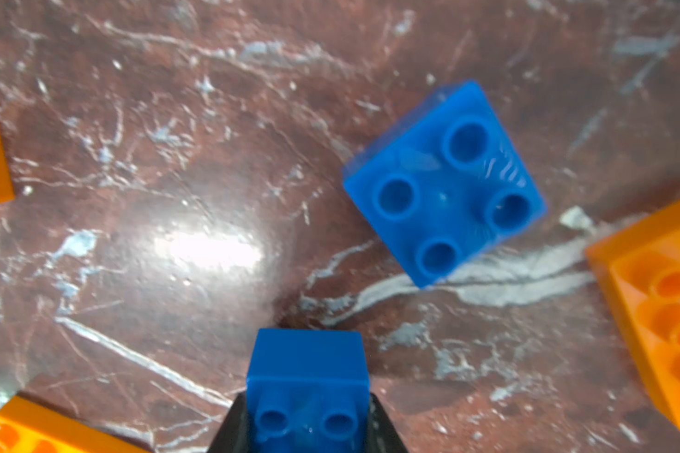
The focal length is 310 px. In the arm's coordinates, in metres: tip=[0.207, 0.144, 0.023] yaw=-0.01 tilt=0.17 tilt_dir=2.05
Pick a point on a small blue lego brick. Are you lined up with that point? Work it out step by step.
Small blue lego brick: at (306, 366)
Where the gripper would land: (306, 407)
Gap right in the image ≈ 0.001 m
Gap up in the image ≈ 0.020 m
Image right, in the arm's axes = (cos(yaw), sin(yaw)) = (cos(-0.01), sin(-0.01)) = (1.000, -0.010)
Image up, in the arm's axes = (-sin(yaw), cos(yaw)) = (0.010, 1.000)
Move = gap right · image right + gap up · image up = 0.001 · (1.000, -0.010) + 0.020 · (0.010, 1.000) = (0.001, 0.020) m
New position = tip + move = (0.207, 0.144) + (0.001, 0.020) = (0.208, 0.164) m
Length of the move = √(0.001² + 0.020²) = 0.02002 m
Lined up (within 0.02 m)? 0.02002 ≥ 0.02, so no
